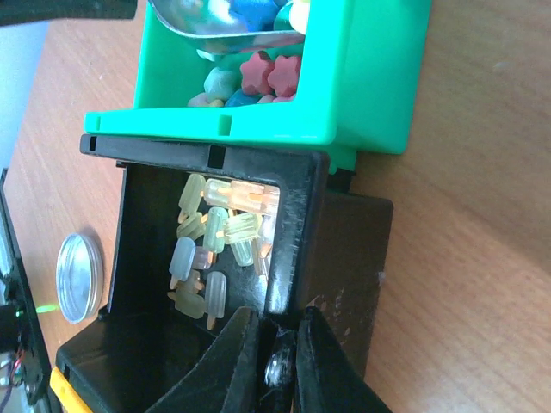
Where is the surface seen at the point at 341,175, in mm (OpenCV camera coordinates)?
(28, -13, 144)

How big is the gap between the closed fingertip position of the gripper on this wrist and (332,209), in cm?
3.7

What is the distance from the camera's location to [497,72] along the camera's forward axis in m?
0.122

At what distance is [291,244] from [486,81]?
0.102 m

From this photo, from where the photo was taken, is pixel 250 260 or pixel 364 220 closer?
pixel 364 220

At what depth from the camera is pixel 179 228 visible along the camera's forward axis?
0.754 feet

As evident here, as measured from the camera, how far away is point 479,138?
12.4 centimetres

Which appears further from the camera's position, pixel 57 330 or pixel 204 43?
pixel 57 330

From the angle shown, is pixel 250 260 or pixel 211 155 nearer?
pixel 211 155

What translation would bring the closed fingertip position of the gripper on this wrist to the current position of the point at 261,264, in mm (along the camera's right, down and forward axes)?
(-9, -2, 86)

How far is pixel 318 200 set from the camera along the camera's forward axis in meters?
0.080

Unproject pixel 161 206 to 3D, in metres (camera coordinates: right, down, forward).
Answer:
(-0.076, 0.000, 0.224)

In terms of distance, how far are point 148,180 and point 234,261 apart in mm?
76

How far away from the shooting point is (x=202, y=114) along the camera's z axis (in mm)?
109

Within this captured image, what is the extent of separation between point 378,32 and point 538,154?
6.9 centimetres

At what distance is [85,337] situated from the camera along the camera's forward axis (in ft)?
0.618

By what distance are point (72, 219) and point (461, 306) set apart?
1.259 feet

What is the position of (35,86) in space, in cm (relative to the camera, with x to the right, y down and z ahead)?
(-35.0, -17.4, 48.6)

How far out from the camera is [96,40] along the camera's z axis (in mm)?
353

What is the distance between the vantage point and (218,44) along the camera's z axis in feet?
0.477

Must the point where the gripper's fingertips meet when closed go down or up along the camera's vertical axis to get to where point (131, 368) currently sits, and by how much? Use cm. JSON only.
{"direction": "down", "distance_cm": 4.8}

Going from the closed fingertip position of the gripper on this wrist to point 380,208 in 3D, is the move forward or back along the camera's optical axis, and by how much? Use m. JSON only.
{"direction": "forward", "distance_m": 0.038}

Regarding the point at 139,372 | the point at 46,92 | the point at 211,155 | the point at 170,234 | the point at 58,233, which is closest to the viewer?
the point at 211,155

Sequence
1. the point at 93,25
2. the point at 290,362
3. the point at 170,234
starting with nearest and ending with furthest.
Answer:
the point at 290,362 → the point at 170,234 → the point at 93,25

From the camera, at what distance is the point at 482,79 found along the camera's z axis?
0.125m

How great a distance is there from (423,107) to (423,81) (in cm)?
1.1

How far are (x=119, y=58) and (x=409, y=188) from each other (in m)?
0.301
